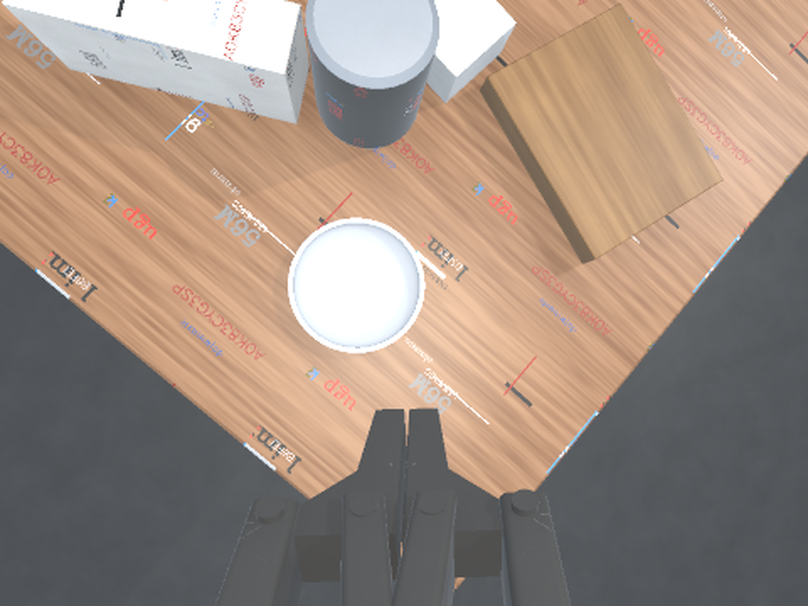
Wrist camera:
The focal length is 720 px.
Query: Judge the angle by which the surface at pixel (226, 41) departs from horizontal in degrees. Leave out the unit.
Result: 0
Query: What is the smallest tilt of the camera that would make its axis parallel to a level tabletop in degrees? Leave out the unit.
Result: 85
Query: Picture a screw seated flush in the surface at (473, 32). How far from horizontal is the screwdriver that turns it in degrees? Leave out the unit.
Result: 90
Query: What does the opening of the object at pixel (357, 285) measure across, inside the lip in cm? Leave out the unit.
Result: 7.9
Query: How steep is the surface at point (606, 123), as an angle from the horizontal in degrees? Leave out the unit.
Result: 0
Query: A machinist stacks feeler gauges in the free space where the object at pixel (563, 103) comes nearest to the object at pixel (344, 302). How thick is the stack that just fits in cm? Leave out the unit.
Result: 9.5
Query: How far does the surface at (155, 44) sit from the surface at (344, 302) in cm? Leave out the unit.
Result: 17.9
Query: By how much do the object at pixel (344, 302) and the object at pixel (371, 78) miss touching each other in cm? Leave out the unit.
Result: 4.7
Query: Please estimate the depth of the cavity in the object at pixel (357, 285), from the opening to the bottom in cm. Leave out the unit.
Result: 1.1
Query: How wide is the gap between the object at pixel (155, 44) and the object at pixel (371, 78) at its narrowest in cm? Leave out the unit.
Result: 0.7
